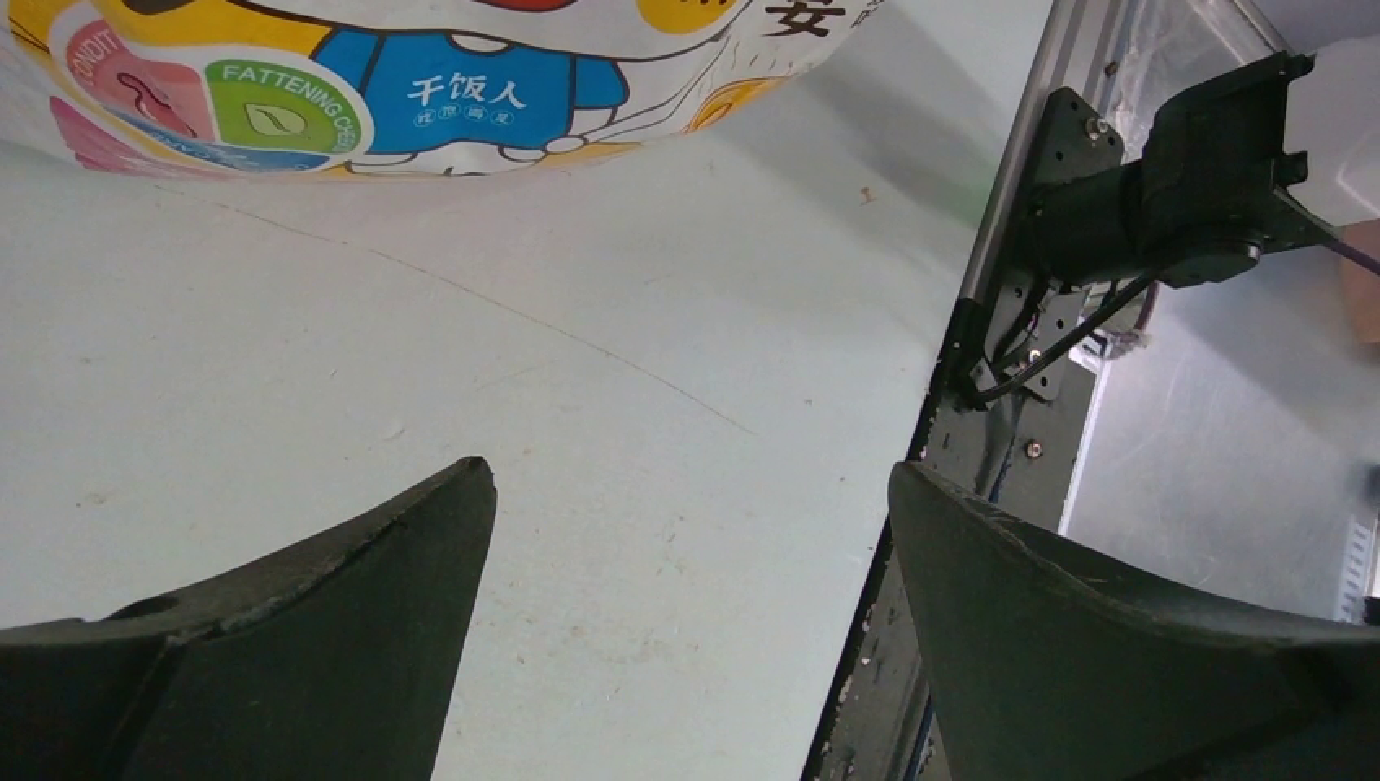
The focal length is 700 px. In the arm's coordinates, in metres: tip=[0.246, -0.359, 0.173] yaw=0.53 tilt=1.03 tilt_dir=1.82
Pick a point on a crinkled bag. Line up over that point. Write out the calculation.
Crinkled bag: at (155, 88)
Spot straight below the gripper: (524, 465)
Error right in the picture ~ -0.104 m
Error up in the picture ~ 0.081 m
Picture right, in the arm's axes = (cos(yaw), sin(yaw)) = (cos(0.53), sin(0.53)) = (0.863, 0.506)
Picture up, in the arm's axes = (-sin(yaw), cos(yaw)) = (-0.506, 0.863)
Move = error right * picture right + error up * picture up = -0.104 * (0.863, 0.506) + 0.081 * (-0.506, 0.863) = (-0.131, 0.017) m
New position = tip + move = (0.246, -0.359) + (-0.131, 0.017) = (0.115, -0.342) m
Distance to move = sqrt((-0.131)**2 + 0.017**2) = 0.132 m
Lined up to begin with (within 0.02 m)? 0.132 >= 0.02, so no
